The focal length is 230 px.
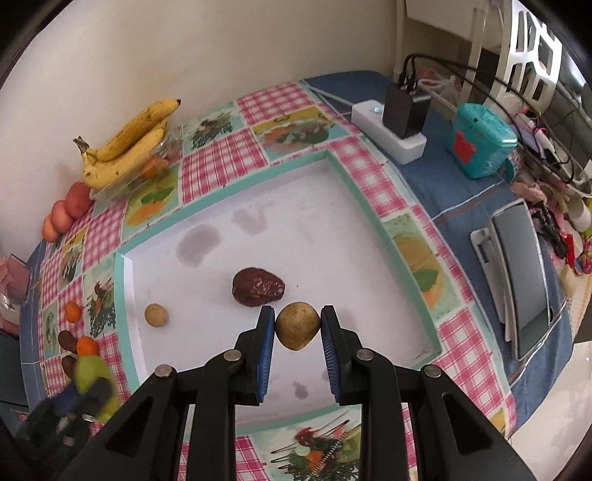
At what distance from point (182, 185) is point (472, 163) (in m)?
0.407

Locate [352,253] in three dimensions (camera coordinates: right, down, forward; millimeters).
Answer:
(55, -1, 214)

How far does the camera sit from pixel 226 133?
1.092 ft

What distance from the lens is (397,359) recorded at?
6.76 inches

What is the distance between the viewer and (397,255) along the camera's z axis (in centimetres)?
18.0

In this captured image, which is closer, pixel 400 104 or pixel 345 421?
pixel 345 421

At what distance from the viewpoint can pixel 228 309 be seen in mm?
210

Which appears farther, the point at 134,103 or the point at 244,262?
the point at 134,103

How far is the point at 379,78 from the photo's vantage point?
1.196ft

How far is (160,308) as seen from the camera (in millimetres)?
203

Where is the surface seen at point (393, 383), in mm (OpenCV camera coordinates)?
(33, 43, 61)

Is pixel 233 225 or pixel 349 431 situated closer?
pixel 349 431

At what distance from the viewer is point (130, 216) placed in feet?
0.941

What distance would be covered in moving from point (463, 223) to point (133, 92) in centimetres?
58.1

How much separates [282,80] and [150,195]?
1.142 feet

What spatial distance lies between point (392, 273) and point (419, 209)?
89 millimetres

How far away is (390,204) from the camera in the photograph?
0.765 ft
